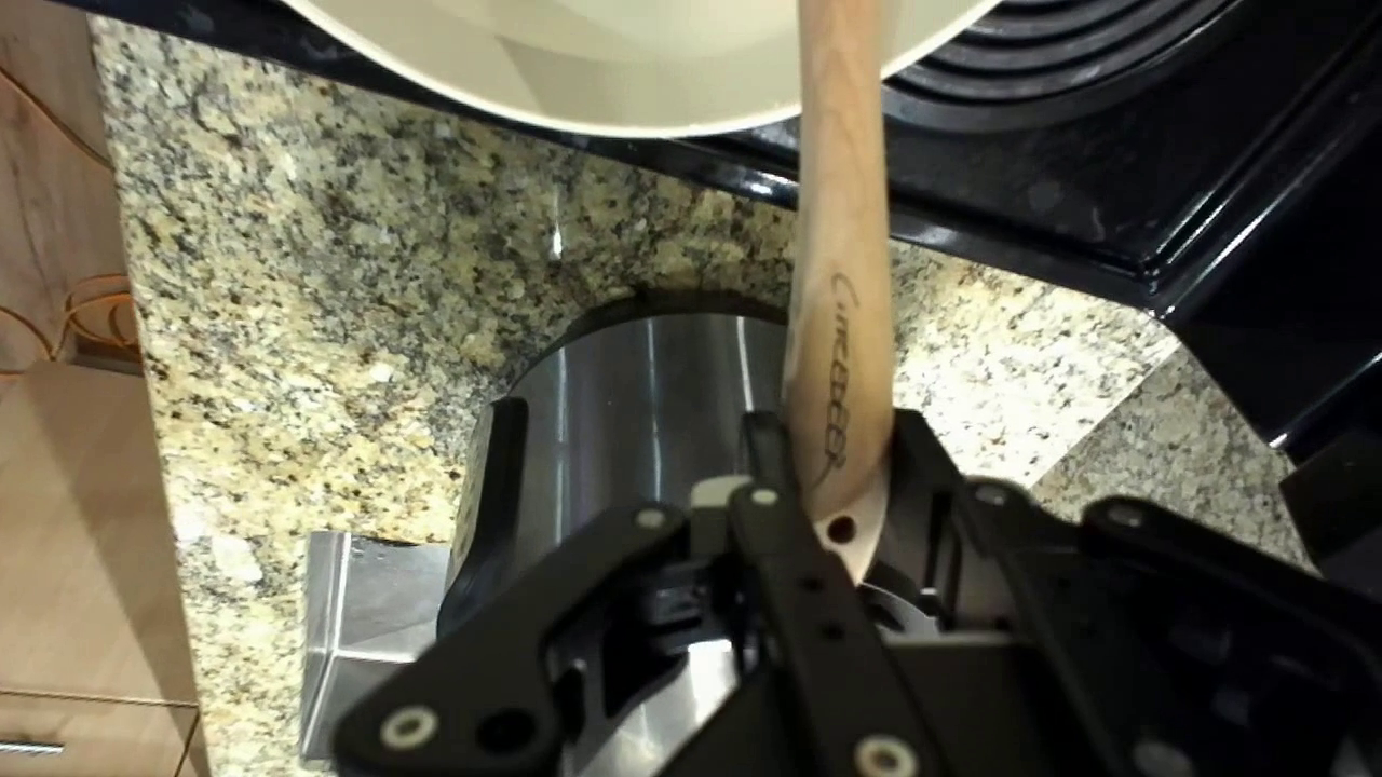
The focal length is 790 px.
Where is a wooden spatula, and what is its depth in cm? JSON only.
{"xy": [837, 370], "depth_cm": 16.0}
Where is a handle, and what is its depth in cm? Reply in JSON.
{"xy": [22, 748], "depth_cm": 102.9}
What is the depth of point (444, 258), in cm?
42.5
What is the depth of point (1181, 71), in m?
0.318
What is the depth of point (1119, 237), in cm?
37.5
